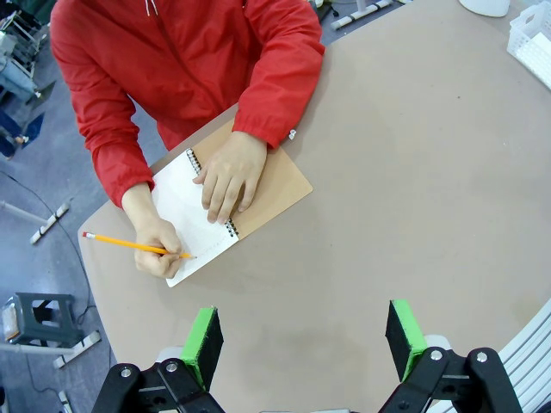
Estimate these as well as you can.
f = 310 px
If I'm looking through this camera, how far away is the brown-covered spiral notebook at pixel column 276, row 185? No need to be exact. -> 0.49 meters.
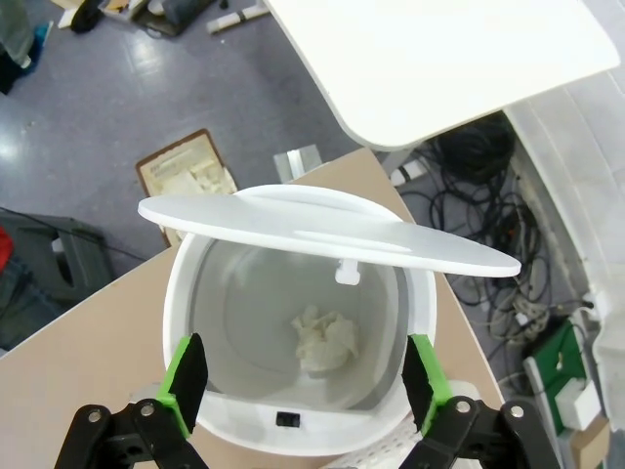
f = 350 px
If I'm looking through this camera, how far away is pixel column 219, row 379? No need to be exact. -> 0.18 meters.
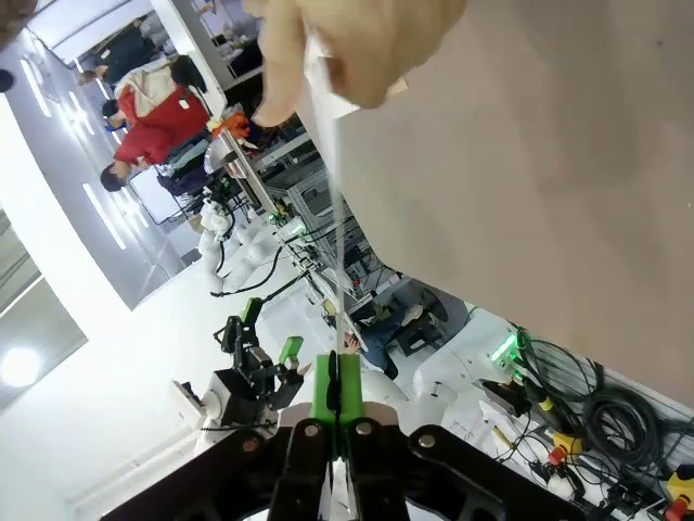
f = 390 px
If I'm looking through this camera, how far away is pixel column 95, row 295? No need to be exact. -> 3.24 meters.
